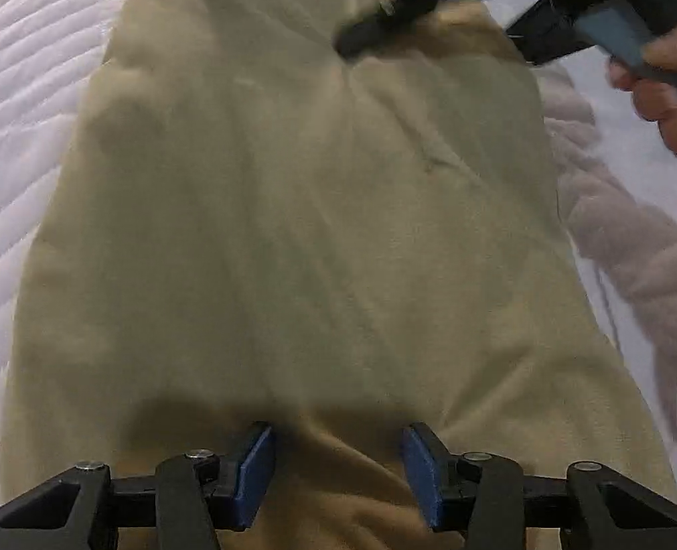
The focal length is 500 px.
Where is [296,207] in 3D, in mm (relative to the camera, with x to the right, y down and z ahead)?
(-15, -24, 172)

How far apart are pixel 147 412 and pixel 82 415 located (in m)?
0.019

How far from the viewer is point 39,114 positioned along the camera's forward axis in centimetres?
17.8

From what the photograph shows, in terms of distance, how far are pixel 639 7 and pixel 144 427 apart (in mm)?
225

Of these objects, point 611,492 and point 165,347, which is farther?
point 165,347

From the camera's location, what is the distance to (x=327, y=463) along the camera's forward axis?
13.0 cm

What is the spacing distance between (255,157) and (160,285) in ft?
0.201

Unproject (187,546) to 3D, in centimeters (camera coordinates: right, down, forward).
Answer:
(-2.3, 4.1, 6.5)

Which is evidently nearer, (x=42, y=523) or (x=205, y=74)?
(x=42, y=523)

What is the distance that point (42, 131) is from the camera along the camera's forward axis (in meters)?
0.176

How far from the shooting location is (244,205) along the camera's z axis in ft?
0.547

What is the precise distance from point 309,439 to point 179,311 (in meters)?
0.053

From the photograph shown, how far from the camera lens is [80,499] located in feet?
0.241

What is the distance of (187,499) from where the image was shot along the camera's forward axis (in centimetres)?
7.9

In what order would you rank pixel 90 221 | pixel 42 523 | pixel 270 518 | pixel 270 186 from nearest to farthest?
pixel 42 523 → pixel 270 518 → pixel 90 221 → pixel 270 186

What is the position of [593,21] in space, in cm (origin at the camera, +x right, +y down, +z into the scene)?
(10.1, -10.4, 16.4)

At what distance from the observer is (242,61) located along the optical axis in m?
0.198

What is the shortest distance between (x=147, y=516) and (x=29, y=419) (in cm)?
5.5

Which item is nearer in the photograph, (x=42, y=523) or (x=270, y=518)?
(x=42, y=523)

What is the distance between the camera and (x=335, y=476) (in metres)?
0.130

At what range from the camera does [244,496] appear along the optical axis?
92 millimetres

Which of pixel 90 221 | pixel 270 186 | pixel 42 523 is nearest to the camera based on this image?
pixel 42 523
